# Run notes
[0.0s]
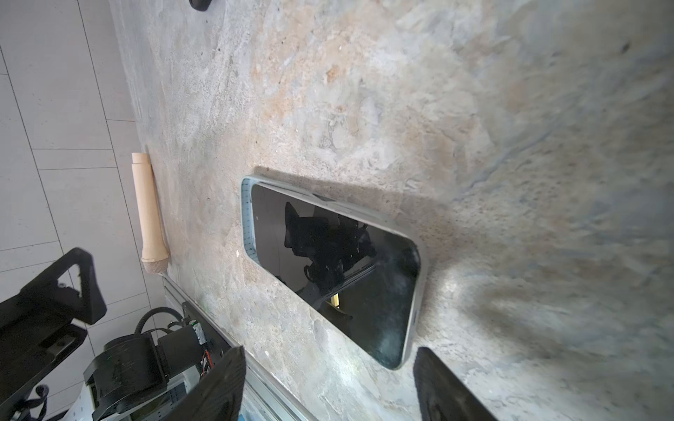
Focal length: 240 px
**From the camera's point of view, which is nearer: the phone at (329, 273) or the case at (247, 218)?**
phone

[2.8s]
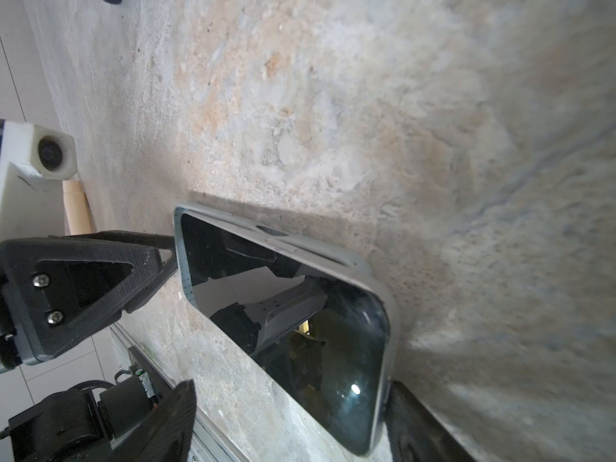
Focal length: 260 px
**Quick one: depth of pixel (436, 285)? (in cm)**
8.6

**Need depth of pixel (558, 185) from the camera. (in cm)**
6.6

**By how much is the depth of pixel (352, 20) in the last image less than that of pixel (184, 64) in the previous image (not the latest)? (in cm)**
18.3

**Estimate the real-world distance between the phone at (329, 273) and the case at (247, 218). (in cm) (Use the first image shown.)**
10.9

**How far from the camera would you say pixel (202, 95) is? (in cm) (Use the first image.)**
25.6

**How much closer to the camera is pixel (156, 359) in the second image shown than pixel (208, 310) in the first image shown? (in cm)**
5.3

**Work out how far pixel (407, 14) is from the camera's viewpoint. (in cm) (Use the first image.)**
10.1

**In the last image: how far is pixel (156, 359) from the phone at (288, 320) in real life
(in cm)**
33.6

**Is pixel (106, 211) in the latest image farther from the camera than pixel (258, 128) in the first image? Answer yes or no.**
Yes

